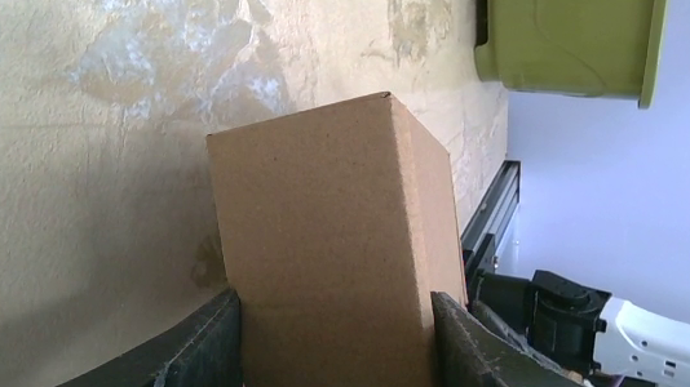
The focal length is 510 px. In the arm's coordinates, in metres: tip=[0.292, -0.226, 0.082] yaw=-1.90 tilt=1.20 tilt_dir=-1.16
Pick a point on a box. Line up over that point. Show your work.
Box: pixel (334, 195)
Spot straight below the gripper: (161, 264)
Gap right in the image: about -0.020 m, after correcting for the viewing angle (in raw pixels, the point is right of the landing spot)
Gap up in the image: about 0.032 m
Image right, in the arm's axes = (cos(yaw), sin(yaw)) = (cos(-1.90), sin(-1.90)) = (-0.323, -0.946)
Image up, in the arm's axes = (-sin(yaw), cos(yaw)) = (0.946, -0.323)
Move = gap right * image right + gap up * image up = -0.020 * (-0.323, -0.946) + 0.032 * (0.946, -0.323) = (0.037, 0.009) m
New position = tip + move = (0.292, -0.226) + (0.037, 0.009) = (0.329, -0.217) m
Length of the move = sqrt(0.037^2 + 0.009^2) = 0.038 m
Lined up already (within 0.02 m)? 0.038 >= 0.02, so no
